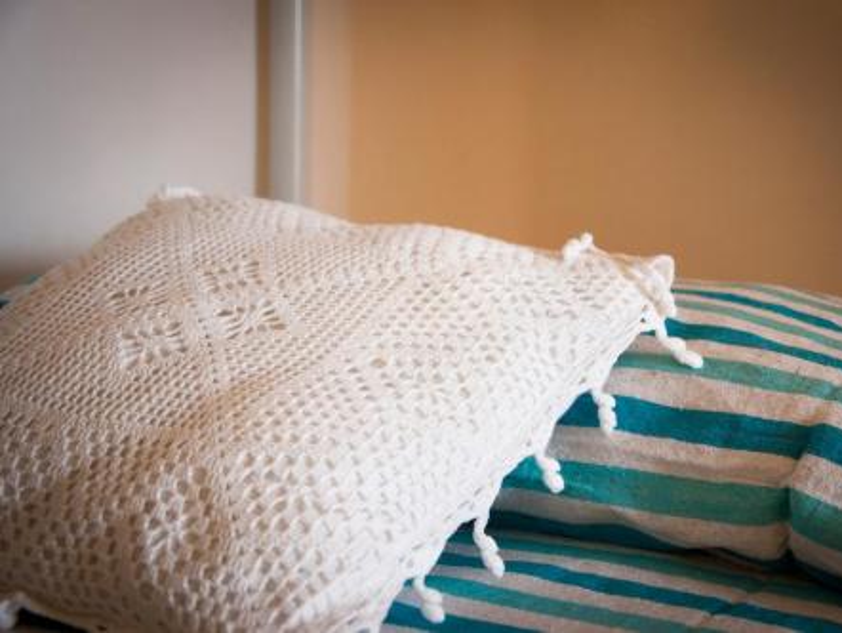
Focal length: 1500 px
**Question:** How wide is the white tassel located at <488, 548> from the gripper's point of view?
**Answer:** 0.4 inches.

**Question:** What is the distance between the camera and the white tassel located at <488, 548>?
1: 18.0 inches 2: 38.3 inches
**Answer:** 2: 38.3 inches

